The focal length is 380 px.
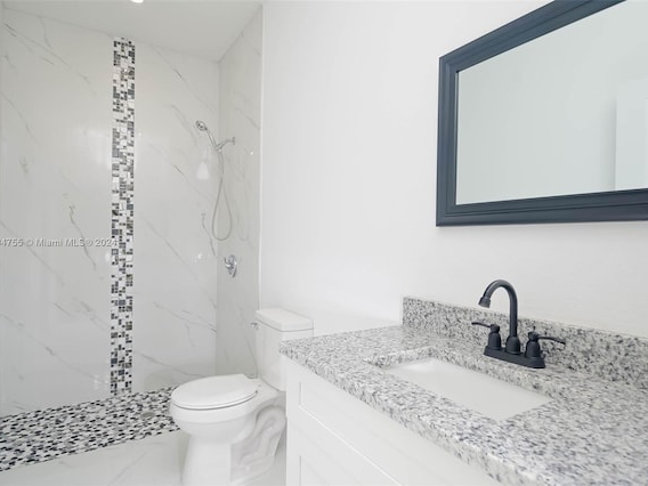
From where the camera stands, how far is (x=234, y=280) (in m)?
3.01

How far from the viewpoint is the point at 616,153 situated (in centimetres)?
86

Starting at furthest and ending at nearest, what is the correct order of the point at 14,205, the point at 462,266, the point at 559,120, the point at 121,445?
the point at 14,205
the point at 121,445
the point at 462,266
the point at 559,120

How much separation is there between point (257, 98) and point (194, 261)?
4.81 ft

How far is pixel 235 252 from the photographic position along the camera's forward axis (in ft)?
9.82

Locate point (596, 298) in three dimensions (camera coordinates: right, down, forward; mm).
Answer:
(649, 132, 881)

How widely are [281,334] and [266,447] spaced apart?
0.65 meters

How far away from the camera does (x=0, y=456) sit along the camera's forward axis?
2144 mm

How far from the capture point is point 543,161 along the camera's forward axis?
1.01 m

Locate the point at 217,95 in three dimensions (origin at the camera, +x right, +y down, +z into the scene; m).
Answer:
(-0.93, -1.29, 3.33)

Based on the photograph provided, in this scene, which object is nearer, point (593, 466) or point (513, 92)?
point (593, 466)

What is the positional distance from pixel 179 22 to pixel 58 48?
0.88 meters

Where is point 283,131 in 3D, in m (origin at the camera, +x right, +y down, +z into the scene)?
(-0.24, -0.67, 2.28)

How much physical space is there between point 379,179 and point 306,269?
2.40 ft

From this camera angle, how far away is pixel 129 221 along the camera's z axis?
2996 mm

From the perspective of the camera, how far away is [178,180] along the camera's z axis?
10.4 ft

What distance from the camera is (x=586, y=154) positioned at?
3.00ft

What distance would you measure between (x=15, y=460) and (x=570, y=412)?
272 centimetres

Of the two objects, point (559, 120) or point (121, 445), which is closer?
point (559, 120)

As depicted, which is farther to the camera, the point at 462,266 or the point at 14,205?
the point at 14,205

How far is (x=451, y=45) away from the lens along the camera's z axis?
1.25 metres

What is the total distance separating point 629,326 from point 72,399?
131 inches

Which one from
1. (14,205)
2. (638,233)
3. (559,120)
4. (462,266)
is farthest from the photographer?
(14,205)
